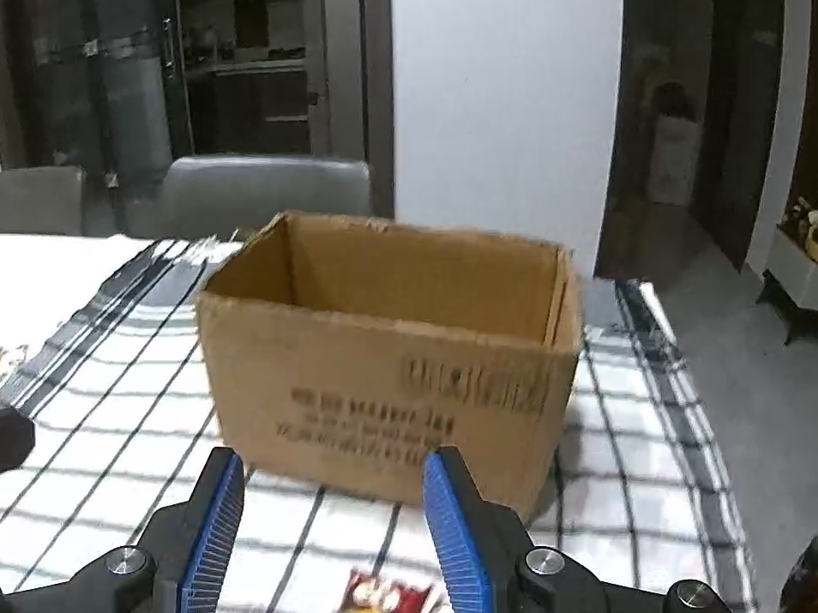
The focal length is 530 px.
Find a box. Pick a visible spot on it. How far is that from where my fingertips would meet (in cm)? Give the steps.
Where the fingertips would meet: at (338, 464), depth: about 12.9 cm
Box: at (357, 345), depth: about 29.4 cm
Ahead = object depth - fingertip depth = 29.4 - 12.9 = 16.5 cm
Right of the fingertips: about 1.2 cm
Down from the fingertips: about -2.2 cm
Total distance = sqrt(ahead^2 + right^2 + down^2) = sqrt(16.5^2 + 1.2^2 + (-2.2)^2) = 16.7 cm
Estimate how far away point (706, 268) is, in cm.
219.1
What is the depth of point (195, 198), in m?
0.816
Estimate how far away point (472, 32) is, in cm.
115.8
